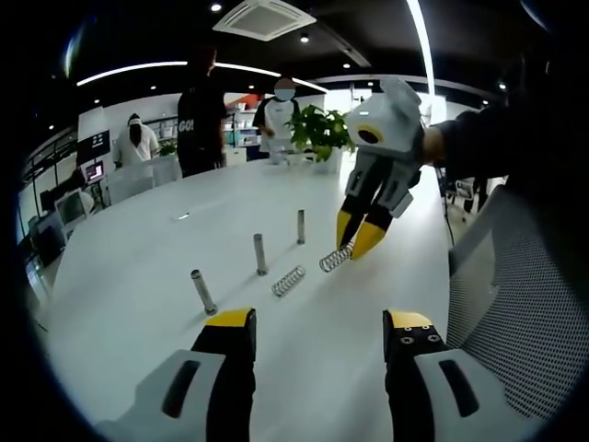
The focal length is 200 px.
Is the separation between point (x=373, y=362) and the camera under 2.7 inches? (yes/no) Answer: no
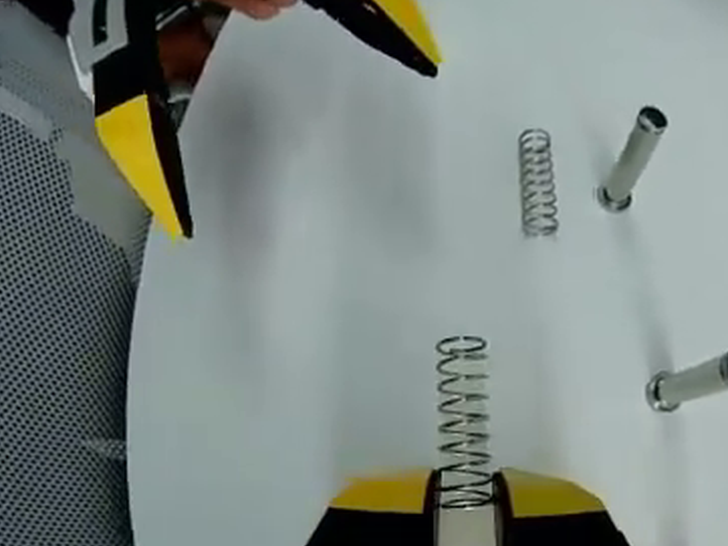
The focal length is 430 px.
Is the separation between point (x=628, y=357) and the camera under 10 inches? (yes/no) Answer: yes
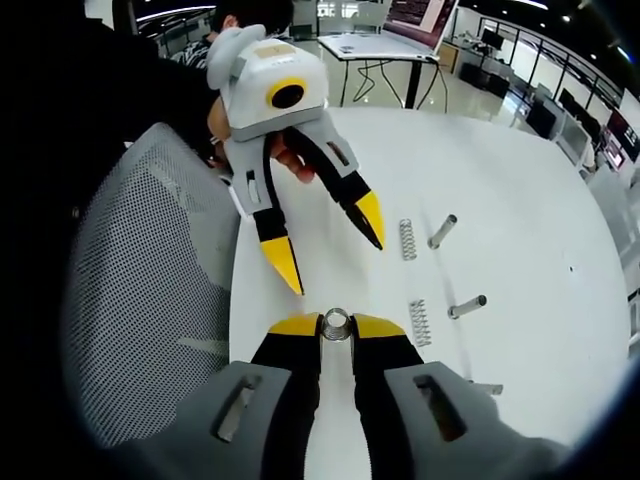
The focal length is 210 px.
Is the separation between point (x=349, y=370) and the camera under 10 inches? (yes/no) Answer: yes
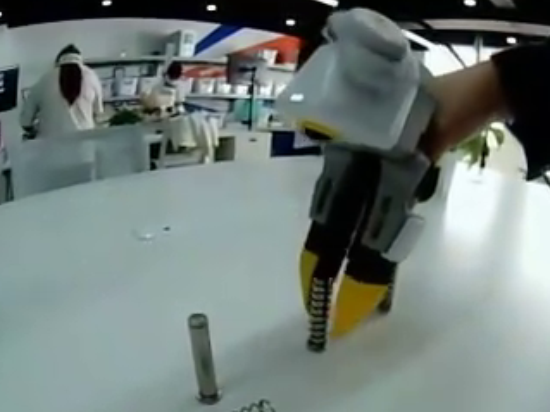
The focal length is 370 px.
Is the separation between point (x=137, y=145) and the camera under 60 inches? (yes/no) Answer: yes
